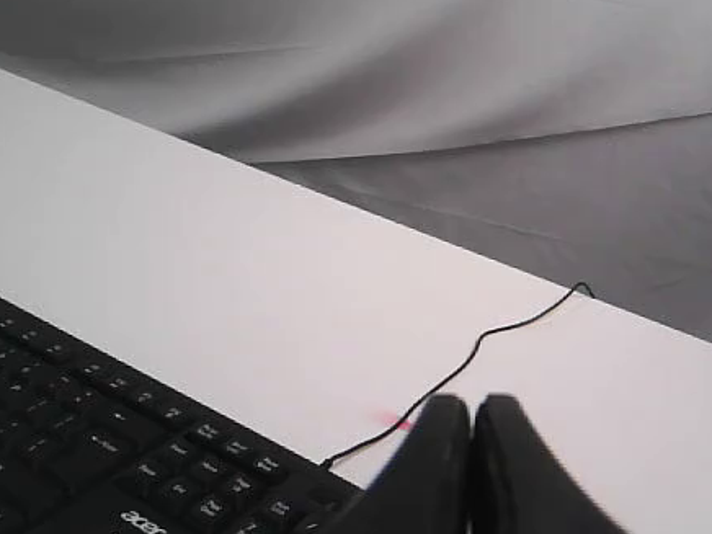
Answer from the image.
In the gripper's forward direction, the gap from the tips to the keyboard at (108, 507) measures 20 cm.
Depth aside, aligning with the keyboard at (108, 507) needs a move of 15 cm to the left and 15 cm down.
